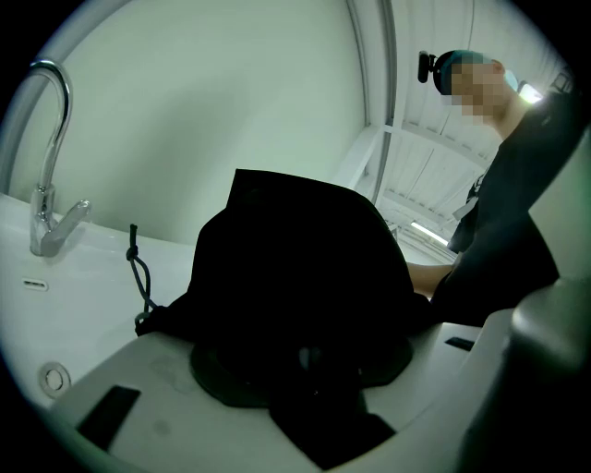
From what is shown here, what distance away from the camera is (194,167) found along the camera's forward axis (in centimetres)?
35.9

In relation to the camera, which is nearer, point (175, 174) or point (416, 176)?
point (175, 174)

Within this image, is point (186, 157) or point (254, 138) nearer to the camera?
point (186, 157)

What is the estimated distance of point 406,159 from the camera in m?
1.58

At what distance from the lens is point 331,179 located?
1.23 meters

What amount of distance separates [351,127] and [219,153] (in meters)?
1.22

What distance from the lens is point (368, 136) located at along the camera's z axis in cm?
122.5

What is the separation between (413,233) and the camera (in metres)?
3.32

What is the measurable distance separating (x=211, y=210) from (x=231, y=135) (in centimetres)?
28.4

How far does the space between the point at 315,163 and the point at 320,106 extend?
358mm

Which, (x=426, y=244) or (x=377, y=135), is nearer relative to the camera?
(x=377, y=135)

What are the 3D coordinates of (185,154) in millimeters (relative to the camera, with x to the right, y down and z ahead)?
(-340, -245, 317)

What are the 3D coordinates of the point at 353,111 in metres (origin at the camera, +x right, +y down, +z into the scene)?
(0.476, -1.079, 0.920)

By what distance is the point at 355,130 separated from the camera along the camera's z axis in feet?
3.78

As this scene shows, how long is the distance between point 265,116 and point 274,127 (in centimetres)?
6.5

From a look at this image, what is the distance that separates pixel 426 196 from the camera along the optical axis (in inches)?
79.36

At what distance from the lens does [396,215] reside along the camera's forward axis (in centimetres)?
318.8

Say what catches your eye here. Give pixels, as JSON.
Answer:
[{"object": "black bag", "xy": [306, 268]}, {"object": "knotted cord", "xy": [138, 273]}]
